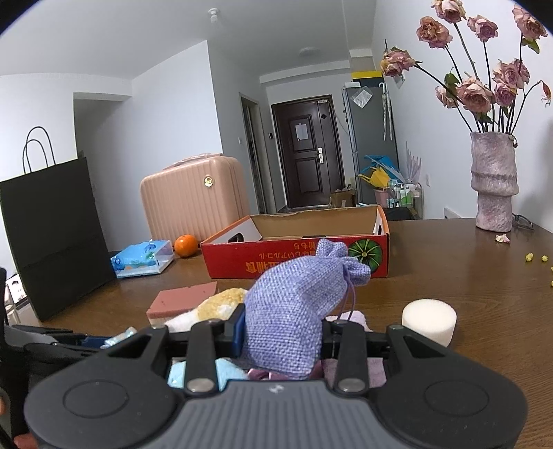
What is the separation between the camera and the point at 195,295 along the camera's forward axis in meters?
0.355

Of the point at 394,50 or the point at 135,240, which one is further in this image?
the point at 135,240

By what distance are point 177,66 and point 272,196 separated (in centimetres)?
256.5

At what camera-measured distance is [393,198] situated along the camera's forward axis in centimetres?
202.6

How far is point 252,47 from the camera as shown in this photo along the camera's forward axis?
2783mm

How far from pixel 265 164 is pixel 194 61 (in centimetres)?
207.8

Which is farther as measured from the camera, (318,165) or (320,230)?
(318,165)

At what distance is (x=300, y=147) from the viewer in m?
4.647

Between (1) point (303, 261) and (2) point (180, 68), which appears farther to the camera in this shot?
(2) point (180, 68)

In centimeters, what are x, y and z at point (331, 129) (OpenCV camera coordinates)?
(101.6, -226.3, 437.1)

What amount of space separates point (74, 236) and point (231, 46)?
11.410 feet

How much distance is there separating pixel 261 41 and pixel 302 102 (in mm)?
1803

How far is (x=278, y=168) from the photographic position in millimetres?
4788

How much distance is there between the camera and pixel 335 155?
4537 mm

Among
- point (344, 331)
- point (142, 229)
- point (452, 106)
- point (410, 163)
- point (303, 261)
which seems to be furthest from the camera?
point (142, 229)

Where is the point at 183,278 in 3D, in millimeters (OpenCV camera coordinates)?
(-198, 61, 513)

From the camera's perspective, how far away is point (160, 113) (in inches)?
109.59

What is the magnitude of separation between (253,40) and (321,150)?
2.468m

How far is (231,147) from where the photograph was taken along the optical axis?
3.006 m

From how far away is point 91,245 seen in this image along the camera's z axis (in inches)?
20.36

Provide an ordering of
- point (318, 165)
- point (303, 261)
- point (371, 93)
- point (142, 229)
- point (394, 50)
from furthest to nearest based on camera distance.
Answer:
1. point (318, 165)
2. point (142, 229)
3. point (371, 93)
4. point (394, 50)
5. point (303, 261)

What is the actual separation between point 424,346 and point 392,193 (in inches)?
87.67

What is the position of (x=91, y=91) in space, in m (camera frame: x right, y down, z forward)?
(-2.377, -2.026, 2.150)
